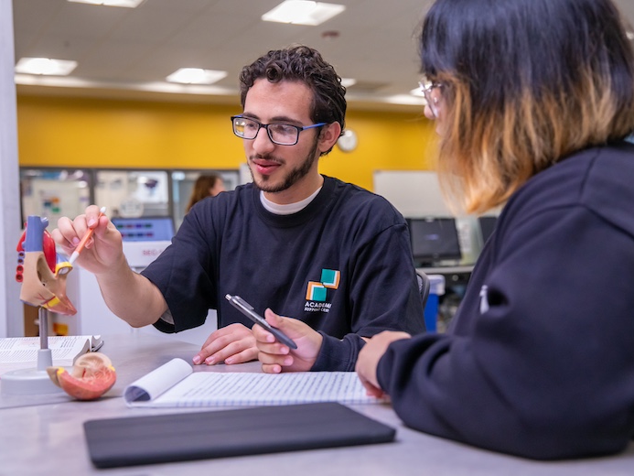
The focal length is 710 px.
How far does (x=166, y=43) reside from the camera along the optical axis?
706 cm

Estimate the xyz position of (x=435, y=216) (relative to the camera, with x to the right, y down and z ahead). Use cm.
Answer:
(121, -22, 728)

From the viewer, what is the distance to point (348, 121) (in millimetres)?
10672

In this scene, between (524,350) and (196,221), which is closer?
(524,350)

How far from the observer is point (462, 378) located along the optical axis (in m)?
0.74

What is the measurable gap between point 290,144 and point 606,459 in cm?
116

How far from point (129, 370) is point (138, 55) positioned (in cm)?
672

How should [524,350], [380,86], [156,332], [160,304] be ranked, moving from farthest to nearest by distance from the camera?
[380,86] → [156,332] → [160,304] → [524,350]

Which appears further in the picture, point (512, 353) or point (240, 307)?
point (240, 307)

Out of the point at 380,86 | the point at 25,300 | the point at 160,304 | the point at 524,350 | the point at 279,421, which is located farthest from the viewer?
the point at 380,86

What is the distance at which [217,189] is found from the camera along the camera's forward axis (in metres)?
6.64

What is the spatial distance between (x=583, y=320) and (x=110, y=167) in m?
9.05

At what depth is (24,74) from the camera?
8016 mm

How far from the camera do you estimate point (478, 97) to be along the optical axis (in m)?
0.86

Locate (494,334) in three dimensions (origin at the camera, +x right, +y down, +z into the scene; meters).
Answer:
(0.18, 0.10, 0.71)

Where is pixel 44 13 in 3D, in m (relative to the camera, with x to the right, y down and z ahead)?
(-2.33, -1.92, 6.10)

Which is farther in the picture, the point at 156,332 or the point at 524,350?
the point at 156,332

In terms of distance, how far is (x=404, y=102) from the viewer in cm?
1016

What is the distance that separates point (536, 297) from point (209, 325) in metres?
1.58

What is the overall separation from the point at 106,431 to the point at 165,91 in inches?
335

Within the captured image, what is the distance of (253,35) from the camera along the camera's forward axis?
22.5ft

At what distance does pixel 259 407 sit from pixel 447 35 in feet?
1.70

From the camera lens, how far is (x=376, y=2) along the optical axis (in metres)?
6.08
